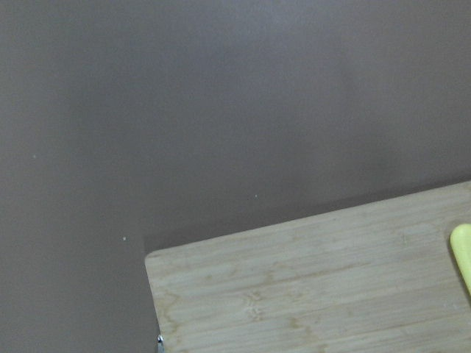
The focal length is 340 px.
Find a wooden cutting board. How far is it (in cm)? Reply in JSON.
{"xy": [360, 279], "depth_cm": 25.3}
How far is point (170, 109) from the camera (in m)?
0.274
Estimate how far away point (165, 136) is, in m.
0.276
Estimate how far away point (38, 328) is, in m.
0.287
